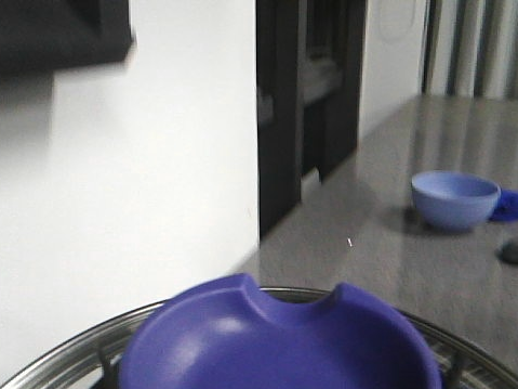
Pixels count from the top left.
Prompt: Which image direction, left or right, takes a centred tool toward the blue bowl near column 454, row 201?
Response: right

Prompt: To centre the blue bowl near column 454, row 201 in the photo, should the blue bowl near column 454, row 201 be slid right or left, as seen from the camera?
Response: left

